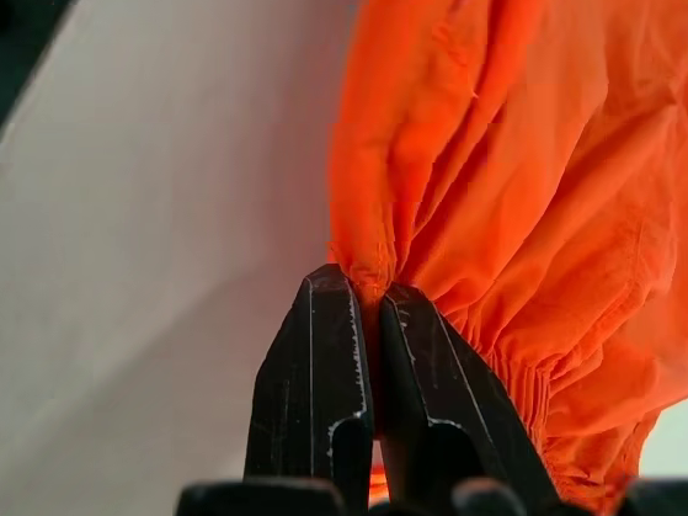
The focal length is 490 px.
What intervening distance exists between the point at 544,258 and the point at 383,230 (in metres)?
0.071

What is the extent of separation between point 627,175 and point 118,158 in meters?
0.156

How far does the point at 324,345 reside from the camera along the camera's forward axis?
6.7cm

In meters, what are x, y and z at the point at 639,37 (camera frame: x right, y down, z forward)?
(0.107, -0.080, 0.179)

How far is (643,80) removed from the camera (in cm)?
18.2

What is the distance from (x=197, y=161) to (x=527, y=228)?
0.084m

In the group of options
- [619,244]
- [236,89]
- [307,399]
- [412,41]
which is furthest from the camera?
[619,244]

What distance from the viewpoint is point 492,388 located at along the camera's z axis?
0.218 ft

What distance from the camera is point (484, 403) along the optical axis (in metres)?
0.064

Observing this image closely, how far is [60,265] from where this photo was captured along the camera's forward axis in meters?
0.101

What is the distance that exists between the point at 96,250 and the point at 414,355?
0.076 metres

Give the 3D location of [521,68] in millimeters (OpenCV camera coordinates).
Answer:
(40, -43, 110)

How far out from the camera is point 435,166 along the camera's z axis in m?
0.100

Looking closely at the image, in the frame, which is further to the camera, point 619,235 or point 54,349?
point 619,235

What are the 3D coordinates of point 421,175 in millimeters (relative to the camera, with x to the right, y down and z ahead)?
(14, -15, 92)

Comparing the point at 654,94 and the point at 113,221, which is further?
the point at 654,94

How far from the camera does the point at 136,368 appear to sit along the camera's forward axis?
113 millimetres

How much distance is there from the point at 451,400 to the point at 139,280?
0.080 metres

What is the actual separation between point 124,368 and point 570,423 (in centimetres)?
14.0

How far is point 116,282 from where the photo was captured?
10.9 centimetres

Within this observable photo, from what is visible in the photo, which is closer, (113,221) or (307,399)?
(307,399)

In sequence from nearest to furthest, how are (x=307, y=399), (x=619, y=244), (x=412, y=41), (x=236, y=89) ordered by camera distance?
(x=307, y=399)
(x=412, y=41)
(x=236, y=89)
(x=619, y=244)

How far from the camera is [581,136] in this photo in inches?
6.17
